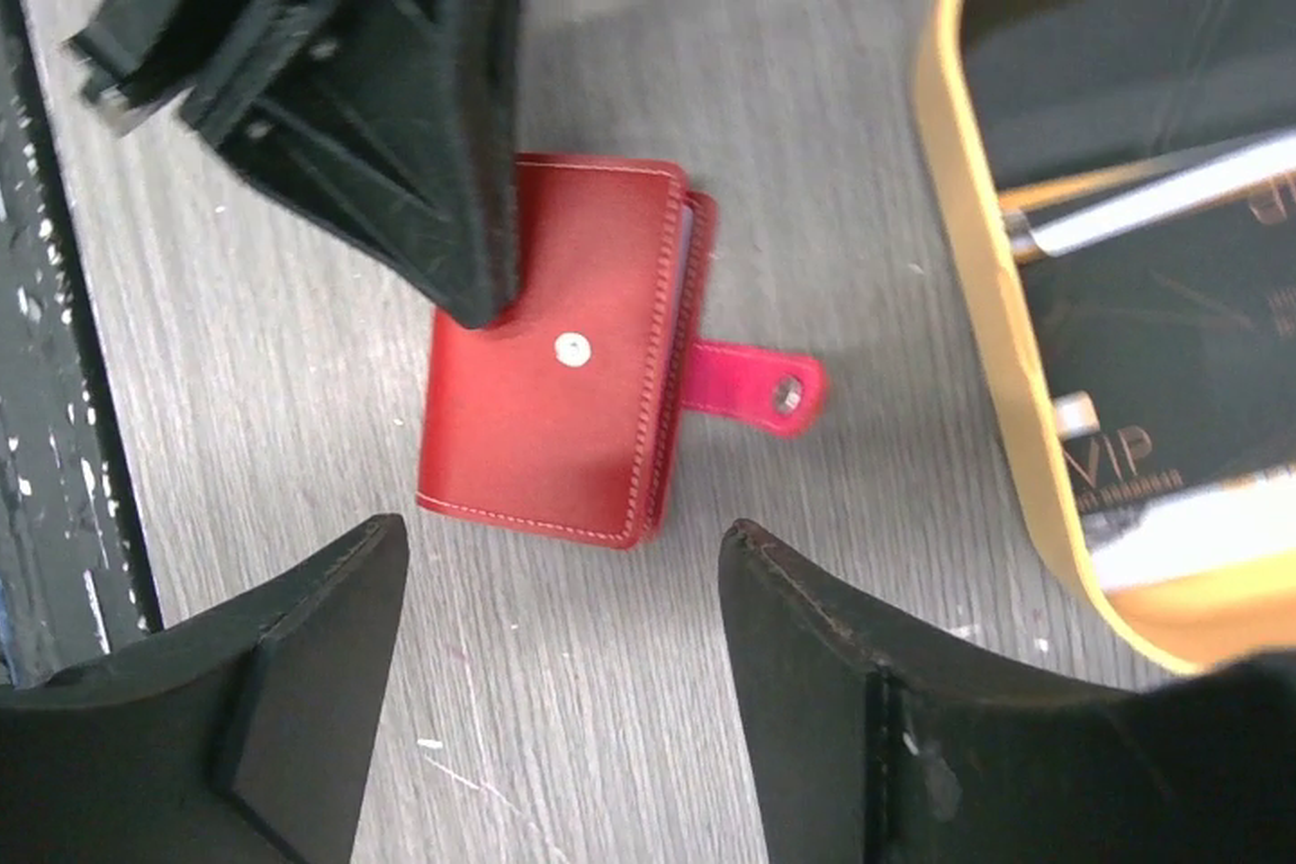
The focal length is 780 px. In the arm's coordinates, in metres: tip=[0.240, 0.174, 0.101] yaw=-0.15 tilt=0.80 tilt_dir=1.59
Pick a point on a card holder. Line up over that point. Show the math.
Card holder: at (562, 387)
Where the gripper would land: (602, 485)
Error right in the image ≈ -0.011 m
Error up in the image ≈ 0.027 m
Image right, in the arm's axes = (cos(yaw), sin(yaw)) = (cos(-0.15), sin(-0.15)) = (0.989, -0.149)
Image up, in the arm's axes = (-sin(yaw), cos(yaw)) = (0.149, 0.989)
Move = error right × image right + error up × image up = -0.011 × (0.989, -0.149) + 0.027 × (0.149, 0.989) = (-0.007, 0.028) m
New position = tip + move = (0.240, 0.174) + (-0.007, 0.028) = (0.233, 0.202) m
Length of the move = √((-0.007)² + 0.028²) = 0.029 m
Lined up before the move (within 0.02 m)? 0.029 ≥ 0.02, so no
